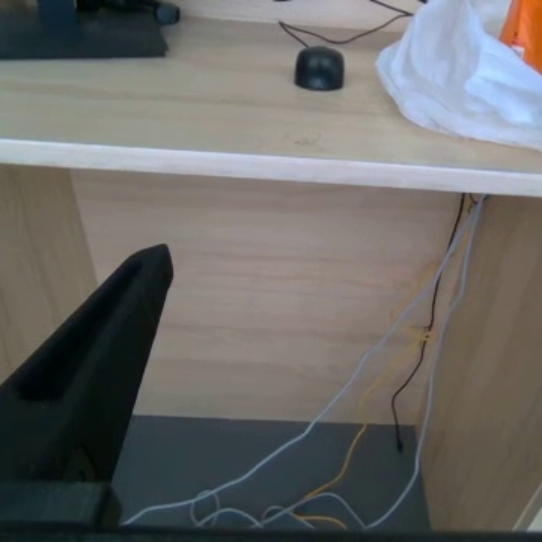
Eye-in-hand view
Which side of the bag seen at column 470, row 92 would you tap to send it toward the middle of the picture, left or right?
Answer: right
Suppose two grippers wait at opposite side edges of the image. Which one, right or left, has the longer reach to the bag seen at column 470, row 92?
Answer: left
